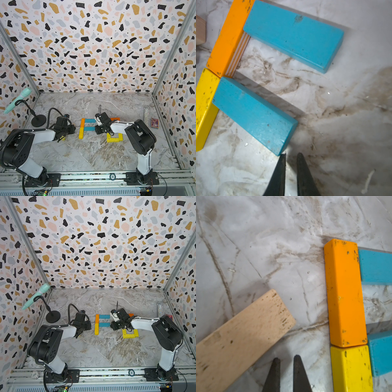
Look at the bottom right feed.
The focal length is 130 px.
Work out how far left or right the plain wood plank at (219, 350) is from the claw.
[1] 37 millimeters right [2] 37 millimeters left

2

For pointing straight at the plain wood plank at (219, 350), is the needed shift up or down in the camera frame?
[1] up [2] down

1

